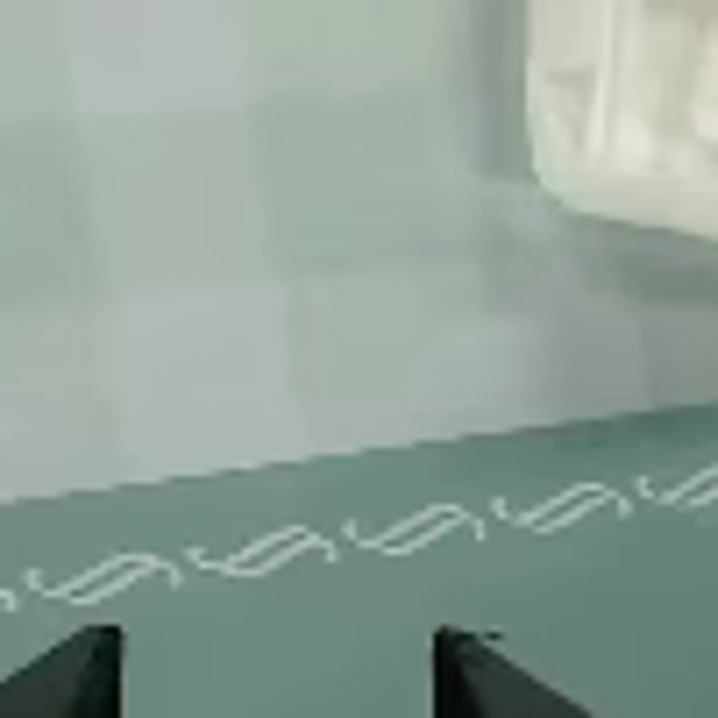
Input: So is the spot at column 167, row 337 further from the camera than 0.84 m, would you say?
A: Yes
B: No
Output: B
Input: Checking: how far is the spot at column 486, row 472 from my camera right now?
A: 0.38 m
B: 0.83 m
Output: A
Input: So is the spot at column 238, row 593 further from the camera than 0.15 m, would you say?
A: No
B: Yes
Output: B
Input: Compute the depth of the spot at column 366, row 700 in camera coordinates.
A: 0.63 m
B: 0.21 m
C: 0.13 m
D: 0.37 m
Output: D
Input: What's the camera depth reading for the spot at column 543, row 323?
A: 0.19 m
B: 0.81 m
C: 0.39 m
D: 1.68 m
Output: C
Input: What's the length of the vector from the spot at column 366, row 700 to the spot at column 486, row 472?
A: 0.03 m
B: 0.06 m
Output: B
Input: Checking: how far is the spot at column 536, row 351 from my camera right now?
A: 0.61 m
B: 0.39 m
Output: B
